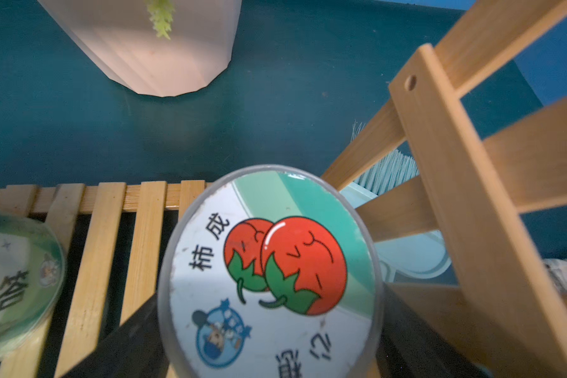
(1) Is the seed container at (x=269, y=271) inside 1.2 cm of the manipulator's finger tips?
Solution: no
